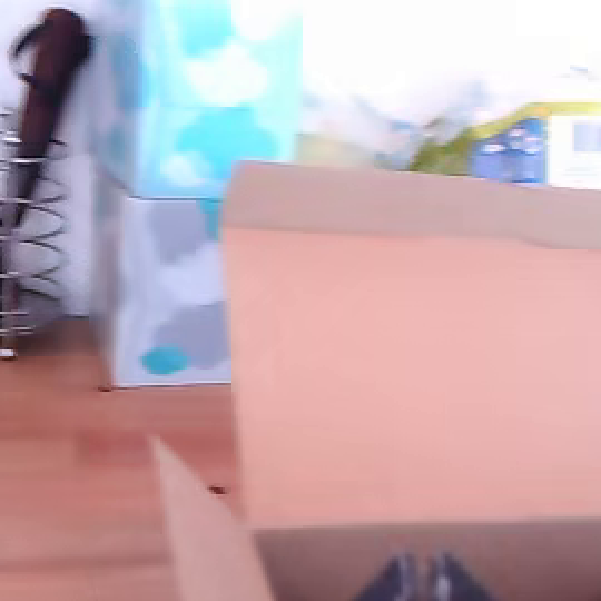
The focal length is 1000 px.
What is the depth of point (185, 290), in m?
0.618
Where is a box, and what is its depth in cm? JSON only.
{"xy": [199, 61], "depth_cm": 56.7}
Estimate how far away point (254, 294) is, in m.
0.408
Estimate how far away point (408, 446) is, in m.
0.370
